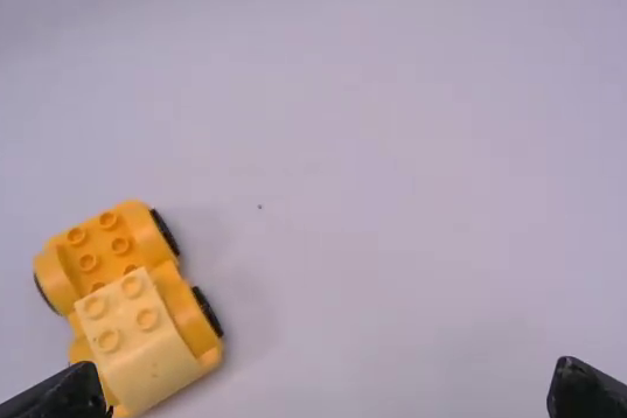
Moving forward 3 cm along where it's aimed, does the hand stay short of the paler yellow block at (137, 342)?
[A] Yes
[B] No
[A] Yes
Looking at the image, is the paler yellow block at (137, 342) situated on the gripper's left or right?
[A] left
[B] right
[A] left
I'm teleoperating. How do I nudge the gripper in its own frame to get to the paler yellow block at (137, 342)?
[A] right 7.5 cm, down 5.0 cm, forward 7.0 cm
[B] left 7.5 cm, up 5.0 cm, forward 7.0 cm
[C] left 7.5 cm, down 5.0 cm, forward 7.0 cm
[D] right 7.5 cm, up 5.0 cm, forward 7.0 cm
[C] left 7.5 cm, down 5.0 cm, forward 7.0 cm
